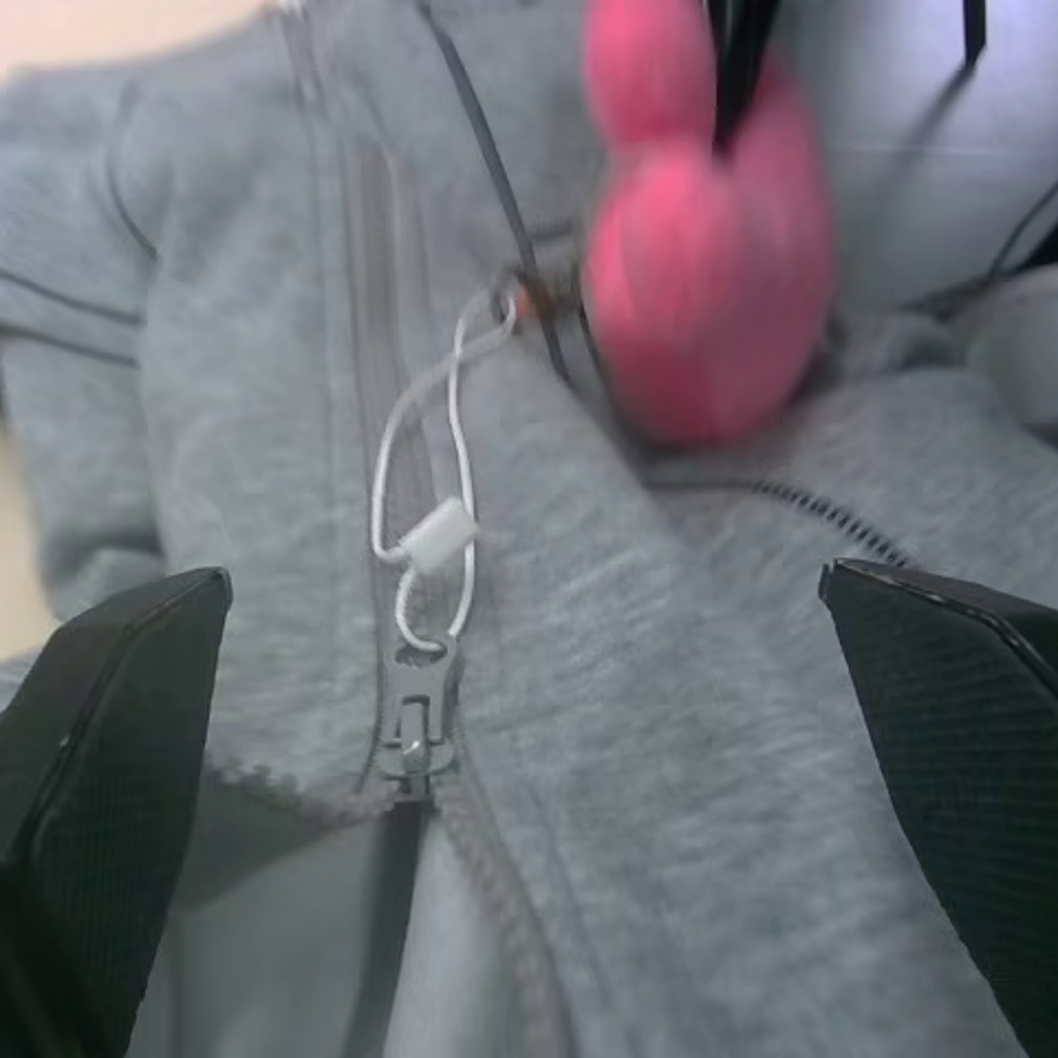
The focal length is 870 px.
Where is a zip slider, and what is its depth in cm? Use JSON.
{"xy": [413, 750], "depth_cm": 11.1}
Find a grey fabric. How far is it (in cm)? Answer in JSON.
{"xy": [84, 296], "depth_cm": 19.5}
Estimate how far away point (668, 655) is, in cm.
11.9
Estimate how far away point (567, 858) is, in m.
0.102
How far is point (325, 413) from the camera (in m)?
0.161
